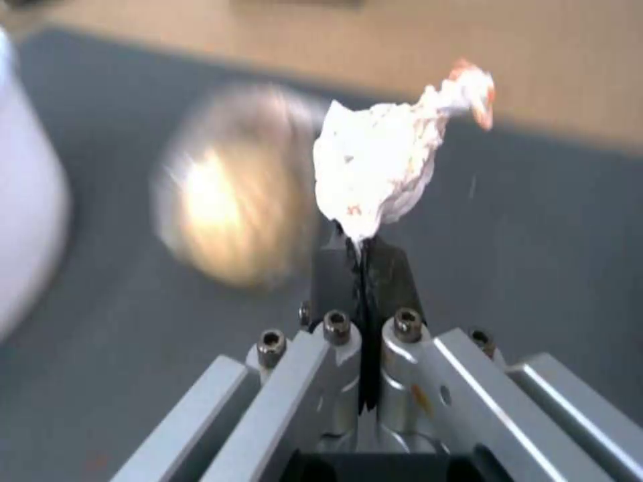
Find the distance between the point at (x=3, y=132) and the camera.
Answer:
Around 20 centimetres.
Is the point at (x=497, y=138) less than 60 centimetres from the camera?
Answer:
yes
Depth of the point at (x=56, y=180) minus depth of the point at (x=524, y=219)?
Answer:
The gap is 4 centimetres.
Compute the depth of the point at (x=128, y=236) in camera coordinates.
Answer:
Roughly 25 centimetres from the viewpoint.
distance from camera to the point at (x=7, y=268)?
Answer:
Around 21 centimetres.
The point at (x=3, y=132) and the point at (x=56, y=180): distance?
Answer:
Somewhere around 6 centimetres.
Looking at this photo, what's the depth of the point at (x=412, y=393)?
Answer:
That's 9 centimetres.
